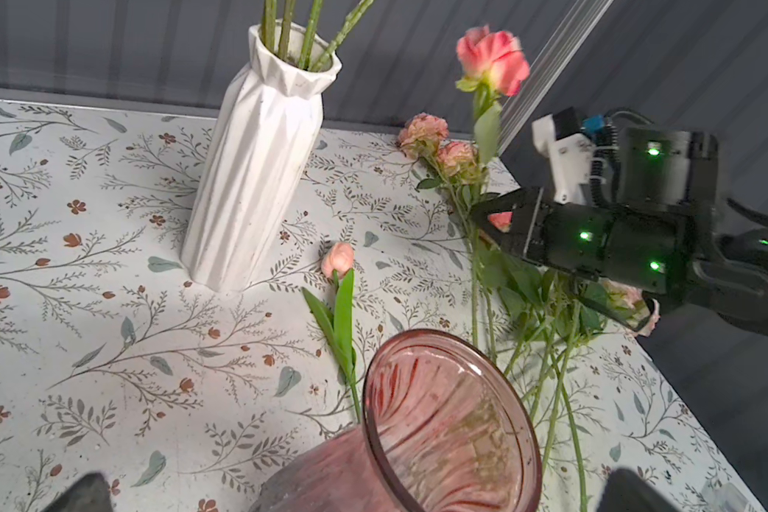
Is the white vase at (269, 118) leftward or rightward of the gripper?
Left
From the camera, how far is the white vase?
0.368 m
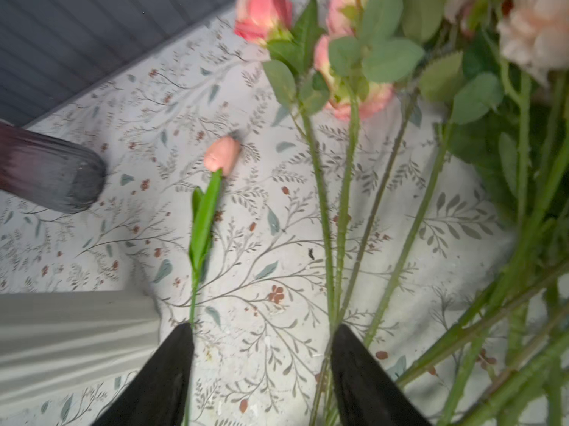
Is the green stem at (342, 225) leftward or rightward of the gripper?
Right
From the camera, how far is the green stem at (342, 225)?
0.231 m
